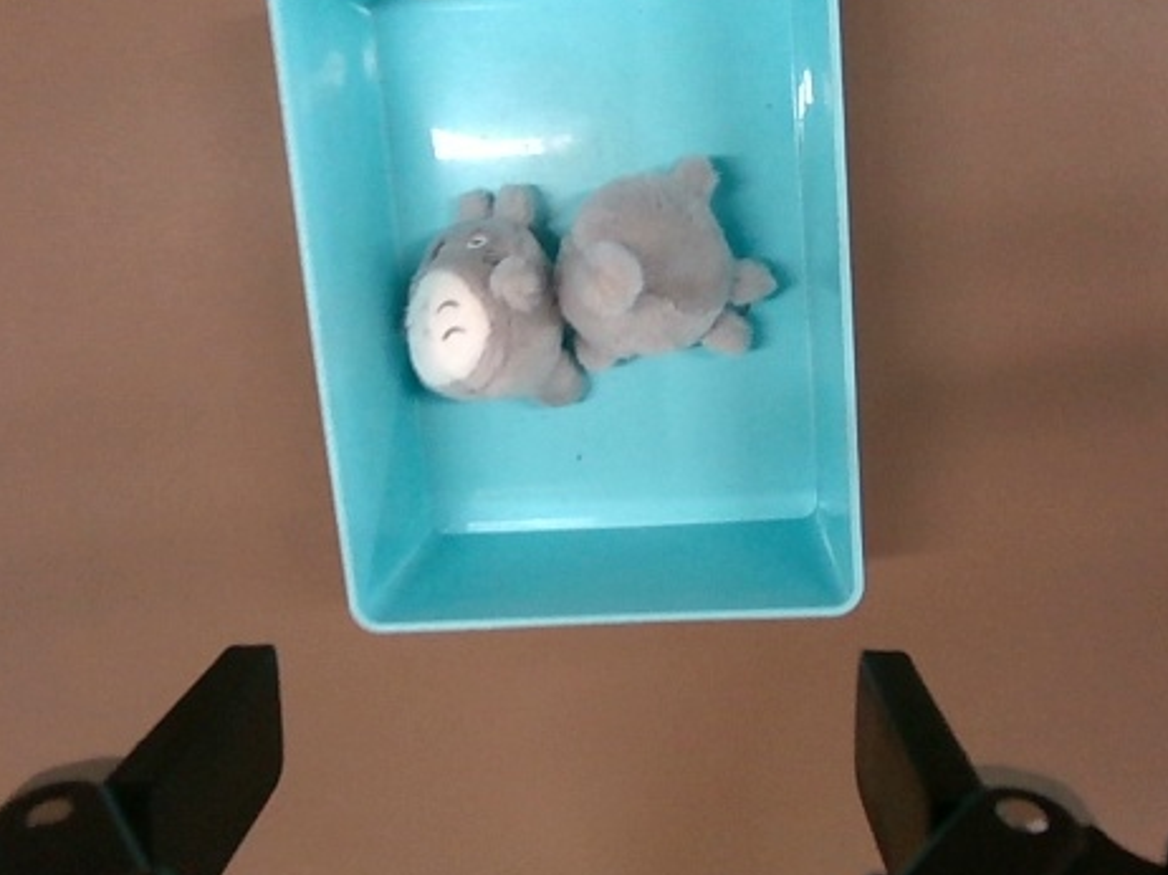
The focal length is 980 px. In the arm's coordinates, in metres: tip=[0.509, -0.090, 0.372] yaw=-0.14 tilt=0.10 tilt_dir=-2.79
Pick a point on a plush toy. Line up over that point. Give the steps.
Plush toy: at (653, 281)
Going straight down, the gripper lands at: (671, 359)
Error right in the picture ≈ -0.004 m
Error up in the picture ≈ 0.049 m
Picture right, in the arm's axes = (cos(yaw), sin(yaw)) = (cos(-0.14), sin(-0.14)) = (0.990, -0.140)
Picture up, in the arm's axes = (-sin(yaw), cos(yaw)) = (0.140, 0.990)
Move = error right · picture right + error up · picture up = -0.004 · (0.990, -0.140) + 0.049 · (0.140, 0.990) = (0.003, 0.049) m
Goal = tip + move = (0.509, -0.090) + (0.003, 0.049) = (0.512, -0.041) m
Length of the move = √(0.003² + 0.049²) = 0.049 m
Lined up to begin with (within 0.02 m)? 0.049 ≥ 0.02, so no
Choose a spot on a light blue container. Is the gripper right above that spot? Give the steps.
Light blue container: at (562, 46)
Going straight down, the gripper lands at: (671, 359)
Error right in the picture ≈ -0.055 m
Error up in the picture ≈ 0.166 m
Picture right, in the arm's axes = (cos(yaw), sin(yaw)) = (cos(-0.14), sin(-0.14)) = (0.990, -0.140)
Picture up, in the arm's axes = (-sin(yaw), cos(yaw)) = (0.140, 0.990)
Move = error right · picture right + error up · picture up = -0.055 · (0.990, -0.140) + 0.166 · (0.140, 0.990) = (-0.031, 0.172) m
Goal = tip + move = (0.509, -0.090) + (-0.031, 0.172) = (0.478, 0.082) m
Length of the move = √((-0.031)² + 0.172²) = 0.175 m
Lined up (within 0.02 m)? 0.175 ≥ 0.02, so no
